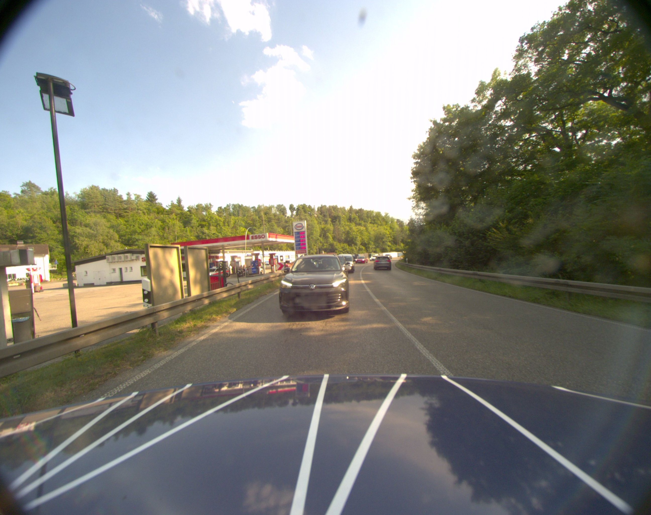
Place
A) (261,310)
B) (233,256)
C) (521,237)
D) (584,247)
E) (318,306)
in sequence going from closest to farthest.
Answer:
1. (318,306)
2. (261,310)
3. (584,247)
4. (521,237)
5. (233,256)

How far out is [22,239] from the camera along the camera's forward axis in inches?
2527

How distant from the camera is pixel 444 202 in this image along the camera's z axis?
24.1m

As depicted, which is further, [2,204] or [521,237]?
[2,204]

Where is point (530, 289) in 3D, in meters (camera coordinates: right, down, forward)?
(6.57, 0.94, 7.36)

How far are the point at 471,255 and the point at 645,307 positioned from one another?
1120cm

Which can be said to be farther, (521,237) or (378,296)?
(521,237)

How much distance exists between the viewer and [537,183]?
15509mm

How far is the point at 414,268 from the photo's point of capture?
22102 mm

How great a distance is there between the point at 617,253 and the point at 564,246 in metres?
4.46

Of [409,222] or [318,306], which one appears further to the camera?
[409,222]

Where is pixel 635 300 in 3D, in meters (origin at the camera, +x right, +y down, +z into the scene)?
(6.55, 0.86, 4.85)

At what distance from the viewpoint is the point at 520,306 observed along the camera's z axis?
7085 millimetres

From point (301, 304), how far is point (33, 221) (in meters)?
105

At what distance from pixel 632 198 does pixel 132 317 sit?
18.1 metres

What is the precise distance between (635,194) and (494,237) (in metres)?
5.56

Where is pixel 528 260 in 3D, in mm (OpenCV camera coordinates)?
(9423, 7, 10705)

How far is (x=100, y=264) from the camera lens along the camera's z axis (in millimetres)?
33446

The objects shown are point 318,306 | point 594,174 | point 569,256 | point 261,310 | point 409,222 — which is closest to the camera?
point 318,306

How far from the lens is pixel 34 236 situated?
63.9m

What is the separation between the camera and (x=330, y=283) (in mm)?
5710

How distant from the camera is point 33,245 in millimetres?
54845

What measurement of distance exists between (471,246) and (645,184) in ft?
27.0
